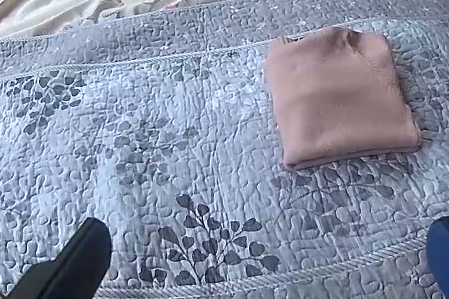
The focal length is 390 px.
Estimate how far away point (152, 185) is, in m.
0.562
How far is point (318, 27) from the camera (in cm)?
81.1
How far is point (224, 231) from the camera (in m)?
0.518
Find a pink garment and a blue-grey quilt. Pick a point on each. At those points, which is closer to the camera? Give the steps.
Pink garment: at (331, 82), depth ~ 62.3 cm
Blue-grey quilt: at (254, 281), depth ~ 47.1 cm
Depths: 47.1 < 62.3
Answer: blue-grey quilt
